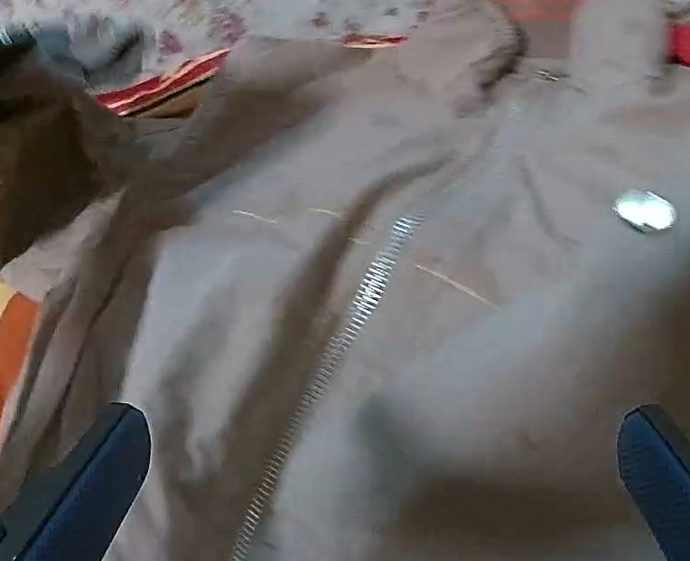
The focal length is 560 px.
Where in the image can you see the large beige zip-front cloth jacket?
[370,379]

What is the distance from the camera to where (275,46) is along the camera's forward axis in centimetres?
33.6

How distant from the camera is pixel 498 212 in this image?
8.93 inches

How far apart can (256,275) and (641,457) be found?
152mm

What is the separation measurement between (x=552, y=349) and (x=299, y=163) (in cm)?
19.1

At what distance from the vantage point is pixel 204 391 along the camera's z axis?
189 mm

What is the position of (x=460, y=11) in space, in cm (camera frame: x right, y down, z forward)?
(6.9, -16.3, 30.5)

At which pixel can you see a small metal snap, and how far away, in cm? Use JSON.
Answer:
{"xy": [644, 209], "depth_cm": 13.1}

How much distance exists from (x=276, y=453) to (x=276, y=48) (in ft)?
0.841

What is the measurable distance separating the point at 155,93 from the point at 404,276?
0.369 meters

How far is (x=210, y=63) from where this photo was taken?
0.439 m

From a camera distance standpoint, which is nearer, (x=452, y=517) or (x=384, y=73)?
(x=452, y=517)

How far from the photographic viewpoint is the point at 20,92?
8.38 inches

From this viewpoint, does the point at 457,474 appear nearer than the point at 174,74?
Yes

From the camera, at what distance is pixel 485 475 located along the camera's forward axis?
0.463 ft

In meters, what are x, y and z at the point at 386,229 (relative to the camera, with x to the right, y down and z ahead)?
(0.017, -0.020, 0.225)

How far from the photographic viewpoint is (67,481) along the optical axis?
82 millimetres

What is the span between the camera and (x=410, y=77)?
31.4 centimetres

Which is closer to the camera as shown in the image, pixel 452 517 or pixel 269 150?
pixel 452 517
